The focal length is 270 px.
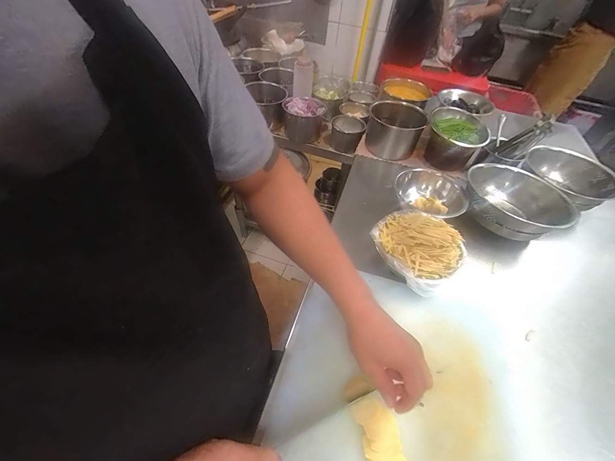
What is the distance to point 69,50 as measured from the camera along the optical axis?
5.58 inches

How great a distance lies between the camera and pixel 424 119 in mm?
796

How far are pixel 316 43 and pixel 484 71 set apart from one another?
1068 millimetres

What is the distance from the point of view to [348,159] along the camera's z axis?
96.4cm

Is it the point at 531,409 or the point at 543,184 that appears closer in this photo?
the point at 531,409

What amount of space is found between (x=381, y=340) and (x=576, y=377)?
1.311 ft

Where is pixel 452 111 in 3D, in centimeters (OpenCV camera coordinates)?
(43.2, -35.4, 80.4)

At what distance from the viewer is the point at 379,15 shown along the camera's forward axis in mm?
1577

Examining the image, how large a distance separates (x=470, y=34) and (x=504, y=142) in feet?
4.833

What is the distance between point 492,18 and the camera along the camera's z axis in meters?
1.598

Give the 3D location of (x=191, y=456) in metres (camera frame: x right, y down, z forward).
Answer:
(-0.109, 0.212, 0.253)

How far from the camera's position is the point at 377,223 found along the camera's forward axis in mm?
548

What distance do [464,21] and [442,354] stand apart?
84.43 inches

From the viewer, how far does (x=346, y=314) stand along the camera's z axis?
354 mm

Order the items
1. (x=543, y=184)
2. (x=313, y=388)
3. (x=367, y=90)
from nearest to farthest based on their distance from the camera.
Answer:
1. (x=313, y=388)
2. (x=543, y=184)
3. (x=367, y=90)

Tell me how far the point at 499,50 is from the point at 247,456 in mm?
2222

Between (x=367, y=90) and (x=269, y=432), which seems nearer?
(x=269, y=432)

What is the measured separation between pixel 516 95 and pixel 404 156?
1549 millimetres

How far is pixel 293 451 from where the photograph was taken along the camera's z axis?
1.139ft

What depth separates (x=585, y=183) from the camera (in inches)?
29.23

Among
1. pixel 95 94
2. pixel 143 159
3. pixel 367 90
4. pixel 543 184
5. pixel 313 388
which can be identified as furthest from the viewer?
pixel 367 90

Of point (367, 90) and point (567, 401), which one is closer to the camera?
point (567, 401)

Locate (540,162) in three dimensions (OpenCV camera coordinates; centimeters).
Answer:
(67.4, -19.7, 78.2)
